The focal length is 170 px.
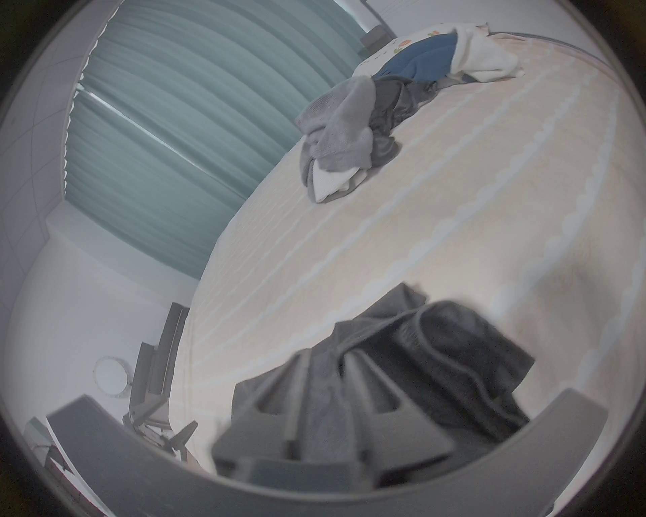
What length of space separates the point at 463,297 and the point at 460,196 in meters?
0.097

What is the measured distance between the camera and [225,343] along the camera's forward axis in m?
0.344

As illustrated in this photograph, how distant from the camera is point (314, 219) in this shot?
306 mm

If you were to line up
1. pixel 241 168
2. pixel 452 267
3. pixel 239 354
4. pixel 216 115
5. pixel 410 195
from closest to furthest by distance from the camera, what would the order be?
1. pixel 452 267
2. pixel 410 195
3. pixel 239 354
4. pixel 216 115
5. pixel 241 168

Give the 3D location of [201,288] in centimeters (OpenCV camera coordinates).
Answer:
(-74.7, 17.8, 93.3)

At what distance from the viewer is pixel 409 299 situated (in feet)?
0.391

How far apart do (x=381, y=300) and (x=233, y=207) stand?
5.933 ft

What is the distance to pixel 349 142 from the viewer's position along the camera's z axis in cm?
21.1

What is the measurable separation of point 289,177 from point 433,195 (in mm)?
555

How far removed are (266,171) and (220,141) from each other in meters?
0.475

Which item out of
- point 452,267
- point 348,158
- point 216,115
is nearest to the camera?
point 452,267

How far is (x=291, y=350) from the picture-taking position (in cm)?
19.8

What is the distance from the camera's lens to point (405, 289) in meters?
0.124

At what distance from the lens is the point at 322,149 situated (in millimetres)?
227

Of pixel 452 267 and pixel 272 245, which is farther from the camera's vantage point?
pixel 272 245

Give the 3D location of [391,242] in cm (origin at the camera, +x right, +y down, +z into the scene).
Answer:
(7.0, -1.7, 17.1)

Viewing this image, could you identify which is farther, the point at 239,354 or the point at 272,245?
the point at 272,245

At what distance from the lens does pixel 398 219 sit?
177 mm

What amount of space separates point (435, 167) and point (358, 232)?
12.3cm

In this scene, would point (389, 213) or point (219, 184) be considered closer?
point (389, 213)

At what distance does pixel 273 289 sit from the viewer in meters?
0.294

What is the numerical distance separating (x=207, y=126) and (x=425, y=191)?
1.647 metres

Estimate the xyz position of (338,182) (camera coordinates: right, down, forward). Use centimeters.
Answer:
(2.5, -11.7, 25.3)
